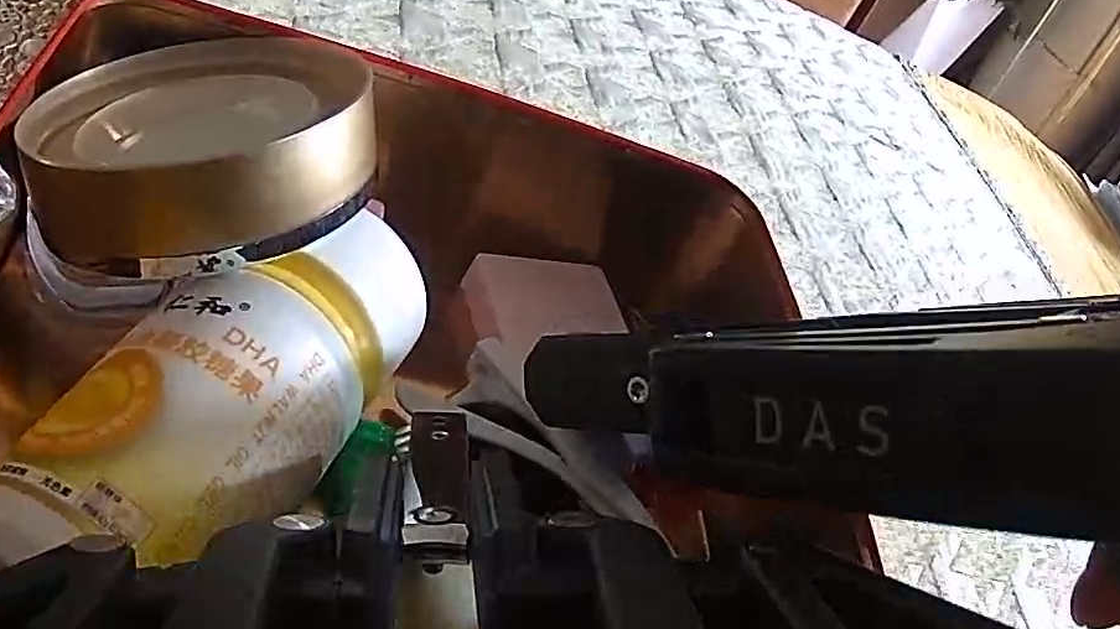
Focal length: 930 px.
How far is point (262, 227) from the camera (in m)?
0.165
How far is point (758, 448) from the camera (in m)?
0.099
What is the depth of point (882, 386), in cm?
8.6
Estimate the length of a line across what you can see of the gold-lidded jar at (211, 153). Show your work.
Physical span ≈ 6.8 cm
Endpoints: (26, 185), (374, 125)
Apparent span = √((374 - 26)² + (185 - 125)²) = 353 px
